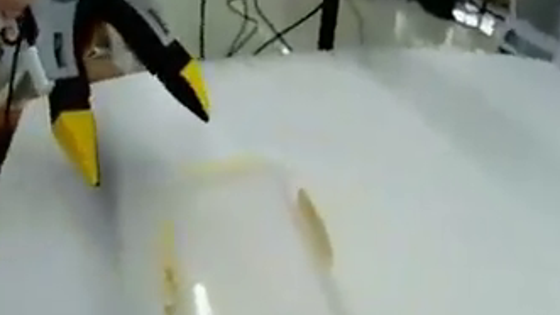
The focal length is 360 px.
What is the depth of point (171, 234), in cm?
26.0
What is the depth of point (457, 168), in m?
0.327
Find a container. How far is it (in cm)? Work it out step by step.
Location: (251, 287)
Opposite edges: (165, 310), (332, 266)
Size in pixels = √((332 - 165)² + (310 - 266)²) = 173 px
Real size ≈ 11.6 cm
Distance from the camera = focal length · real size / size in pixels = 360 · 11.6 / 173 = 24.1 cm
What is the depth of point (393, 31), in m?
2.970
